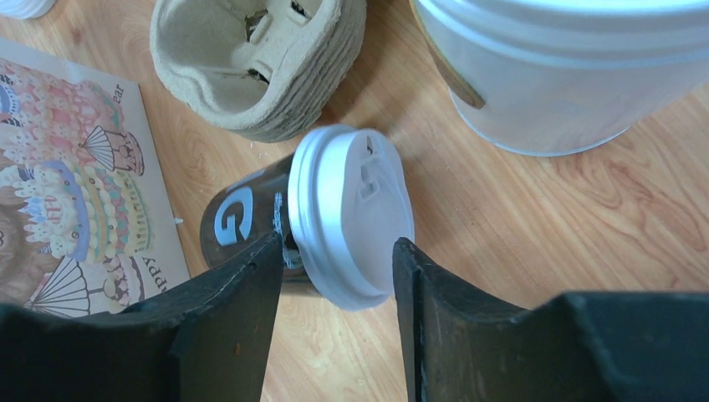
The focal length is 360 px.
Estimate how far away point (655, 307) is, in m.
0.034
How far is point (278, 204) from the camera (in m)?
0.149
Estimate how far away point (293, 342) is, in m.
0.243
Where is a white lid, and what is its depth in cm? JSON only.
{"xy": [350, 213], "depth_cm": 13.8}
